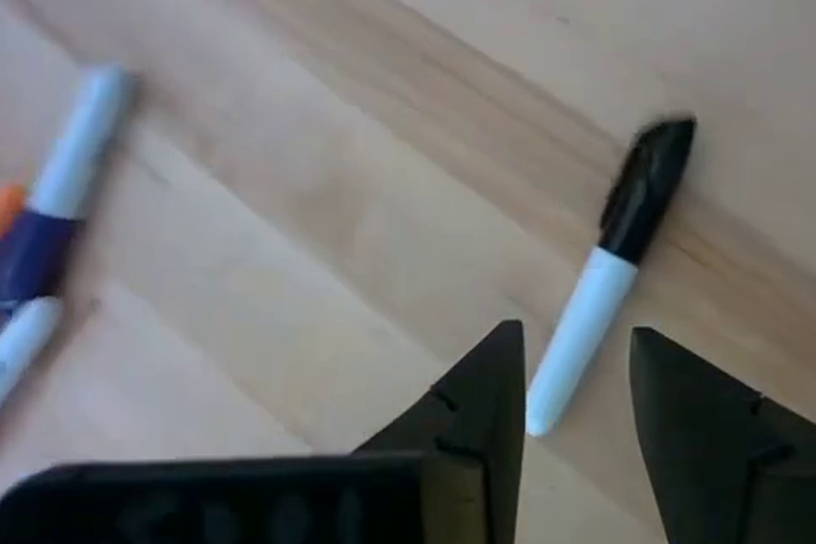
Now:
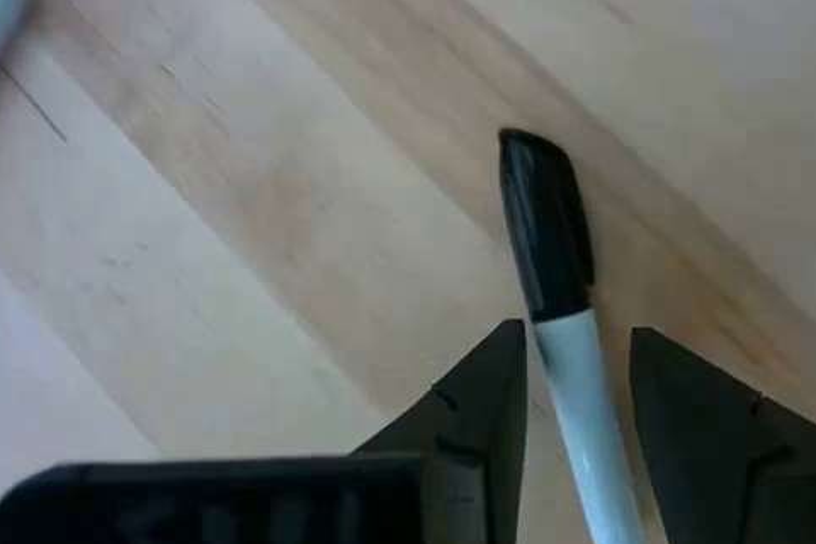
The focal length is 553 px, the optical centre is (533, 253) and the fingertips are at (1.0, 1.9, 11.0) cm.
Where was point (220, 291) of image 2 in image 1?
[297, 281]
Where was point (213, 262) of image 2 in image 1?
[288, 259]
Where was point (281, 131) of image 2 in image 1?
[324, 150]
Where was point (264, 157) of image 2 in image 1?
[315, 170]
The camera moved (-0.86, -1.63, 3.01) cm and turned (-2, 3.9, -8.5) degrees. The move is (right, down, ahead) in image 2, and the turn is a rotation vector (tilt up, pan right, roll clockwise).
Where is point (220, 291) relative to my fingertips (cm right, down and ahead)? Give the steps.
In image 1: (297, 281)
Lens distortion: small
With the camera's turn undone = (297, 281) rotated by (2, -3.9, 8.5) degrees = (251, 223)
Disparity in y = 223 - 291 = -68 px
Pixels from centre = 223 - 253 = -30 px
Depth = (focal length × move down - pixels from centre × move ahead) / disparity = (553 × (-1.63) - (-30) × 3.01) / (-68) = (-901.39 - (-90.3)) / (-68) = -811.09 / (-68) = 11.9 cm
Right of the camera = (x - centre x) × depth / focal length = (220 - 533) × 11.9 / 553 = -6.7 cm
Down from the camera = (y - centre y) × depth / focal length = (291 - 253) × 11.9 / 553 = 0.8 cm
From the fingertips = (right, down, depth) - fingertips = (-6.7, 0.8, 11.9) - (1.0, 1.9, 11.0) = (-7.7, -1.1, 0.9) cm
If I closed now, would that point be between the fingertips? no
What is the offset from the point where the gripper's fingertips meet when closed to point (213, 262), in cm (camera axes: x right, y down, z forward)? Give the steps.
In image 1: (288, 259)
Lens distortion: small
With the camera's turn undone = (288, 259) rotated by (2, -3.9, 8.5) degrees = (245, 199)
Disparity in y = 199 - 262 = -63 px
Pixels from centre = 199 - 253 = -54 px
Depth = (focal length × move down - pixels from centre × move ahead) / disparity = (553 × (-1.63) - (-54) × 3.01) / (-63) = (-901.39 - (-162.54)) / (-63) = -738.85 / (-63) = 11.7 cm
Right of the camera = (x - centre x) × depth / focal length = (213 - 533) × 11.7 / 553 = -6.8 cm
Down from the camera = (y - centre y) × depth / focal length = (262 - 253) × 11.7 / 553 = 0.2 cm
From the fingertips = (right, down, depth) - fingertips = (-6.8, 0.2, 11.7) - (1.0, 1.9, 11.0) = (-7.8, -1.7, 0.7) cm
If I closed now, would that point be between the fingertips? no
